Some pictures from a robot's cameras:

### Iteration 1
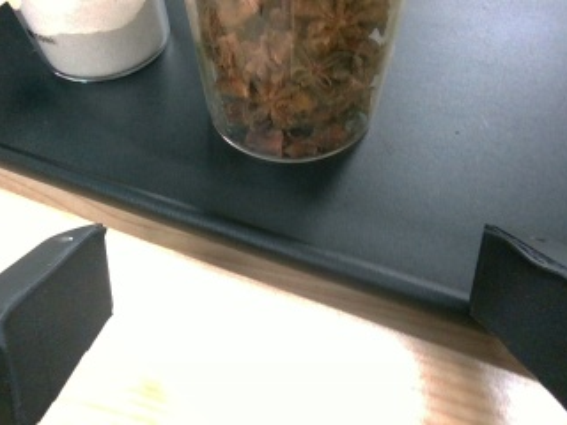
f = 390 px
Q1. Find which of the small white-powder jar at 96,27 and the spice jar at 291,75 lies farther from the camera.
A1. The small white-powder jar.

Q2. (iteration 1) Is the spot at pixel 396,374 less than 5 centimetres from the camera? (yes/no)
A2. No.

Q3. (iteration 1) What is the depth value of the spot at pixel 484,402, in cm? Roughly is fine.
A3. Around 10 centimetres.


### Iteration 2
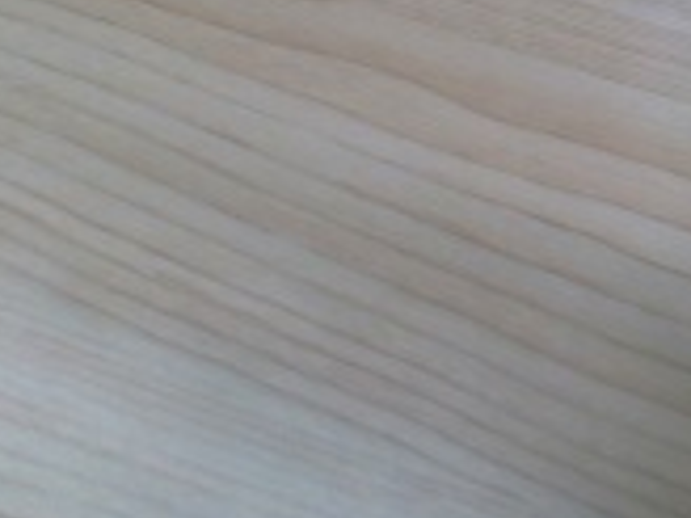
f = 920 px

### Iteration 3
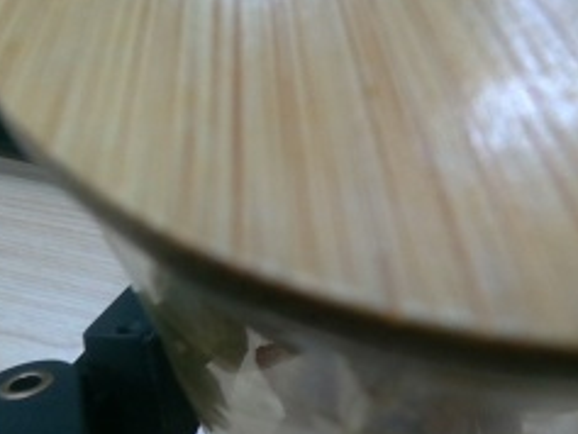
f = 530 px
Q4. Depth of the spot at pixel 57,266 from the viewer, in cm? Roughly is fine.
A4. Around 22 centimetres.

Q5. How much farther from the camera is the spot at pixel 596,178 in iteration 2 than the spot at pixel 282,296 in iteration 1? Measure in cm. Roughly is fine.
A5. 4 centimetres.

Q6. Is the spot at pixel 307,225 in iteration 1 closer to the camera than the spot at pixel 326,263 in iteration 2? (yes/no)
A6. Yes.

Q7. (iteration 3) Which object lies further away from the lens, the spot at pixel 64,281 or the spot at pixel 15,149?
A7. The spot at pixel 15,149.

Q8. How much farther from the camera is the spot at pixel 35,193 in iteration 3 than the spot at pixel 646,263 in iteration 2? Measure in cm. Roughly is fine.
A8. 10 centimetres.

